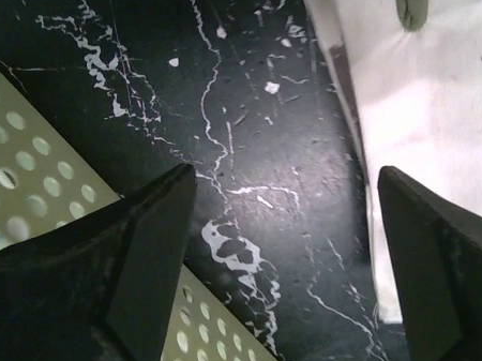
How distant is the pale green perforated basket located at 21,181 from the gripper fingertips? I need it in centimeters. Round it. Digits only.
10
